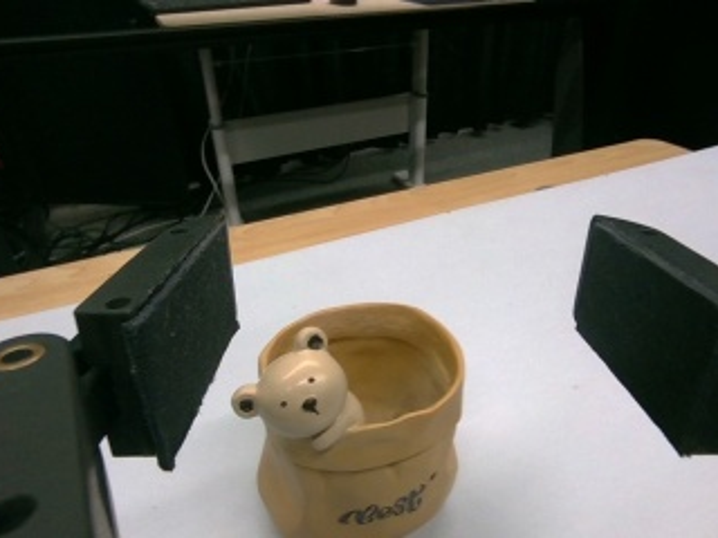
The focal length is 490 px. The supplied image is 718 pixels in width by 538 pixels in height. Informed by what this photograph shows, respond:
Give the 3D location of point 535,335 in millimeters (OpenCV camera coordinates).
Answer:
(112, 42, 307)

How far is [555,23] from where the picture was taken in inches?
92.34

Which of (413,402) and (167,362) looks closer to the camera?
(167,362)

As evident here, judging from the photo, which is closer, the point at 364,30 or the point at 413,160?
the point at 364,30

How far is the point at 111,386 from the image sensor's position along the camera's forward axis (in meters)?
0.08

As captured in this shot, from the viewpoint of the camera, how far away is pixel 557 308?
0.33 m

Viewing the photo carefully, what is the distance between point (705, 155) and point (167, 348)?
0.66 meters

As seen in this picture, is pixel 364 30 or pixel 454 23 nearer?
pixel 364 30

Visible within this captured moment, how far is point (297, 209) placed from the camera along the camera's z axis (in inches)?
74.50

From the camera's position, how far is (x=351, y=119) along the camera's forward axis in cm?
182.4

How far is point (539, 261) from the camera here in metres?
0.38

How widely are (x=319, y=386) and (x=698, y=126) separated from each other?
1.24 meters

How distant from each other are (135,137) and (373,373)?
172.5 cm

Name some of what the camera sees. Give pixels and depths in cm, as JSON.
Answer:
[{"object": "bear", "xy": [304, 397], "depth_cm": 14.3}, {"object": "cup", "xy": [362, 433], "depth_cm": 15.9}]

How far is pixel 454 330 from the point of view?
12.36 inches

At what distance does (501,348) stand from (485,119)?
7.980ft

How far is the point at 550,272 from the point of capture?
14.35 inches

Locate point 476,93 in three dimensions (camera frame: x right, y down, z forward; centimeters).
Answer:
(59.1, -88.1, 241.7)
